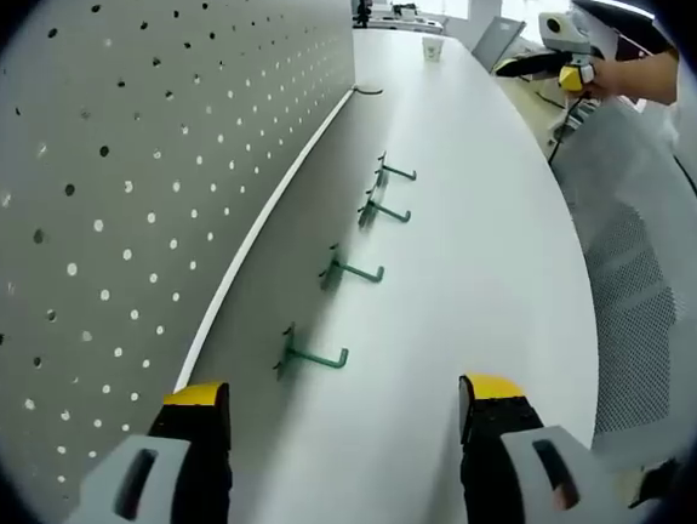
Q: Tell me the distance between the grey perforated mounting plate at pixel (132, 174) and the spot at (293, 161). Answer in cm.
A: About 20 cm
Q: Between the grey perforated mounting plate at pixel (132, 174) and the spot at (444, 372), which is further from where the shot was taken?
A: The spot at (444, 372)
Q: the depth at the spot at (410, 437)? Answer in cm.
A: About 14 cm
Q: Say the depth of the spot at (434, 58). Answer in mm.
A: About 607 mm
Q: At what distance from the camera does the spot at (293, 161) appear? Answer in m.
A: About 0.28 m
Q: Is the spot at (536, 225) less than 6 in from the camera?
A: No
